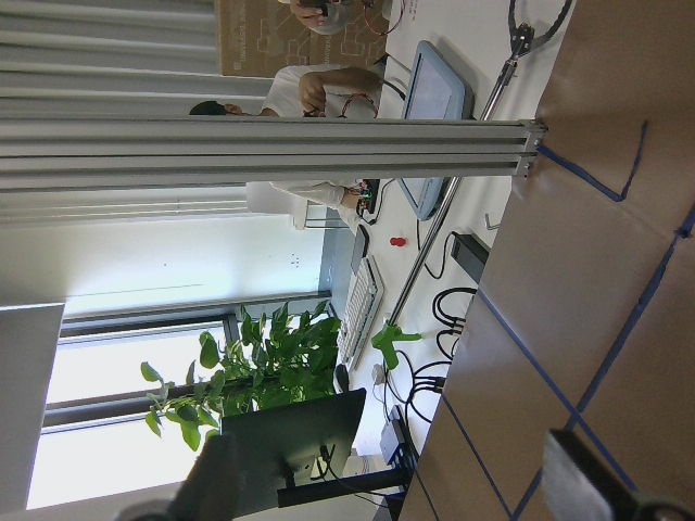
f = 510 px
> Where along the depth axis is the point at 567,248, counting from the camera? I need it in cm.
Maybe 58.8 cm.
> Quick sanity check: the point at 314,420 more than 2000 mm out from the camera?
no
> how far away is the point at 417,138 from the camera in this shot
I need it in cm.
About 55.7 cm from the camera.
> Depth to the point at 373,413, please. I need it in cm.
Roughly 146.5 cm.
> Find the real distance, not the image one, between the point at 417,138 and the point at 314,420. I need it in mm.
Roughly 752 mm in a straight line.
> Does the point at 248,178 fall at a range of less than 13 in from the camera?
no
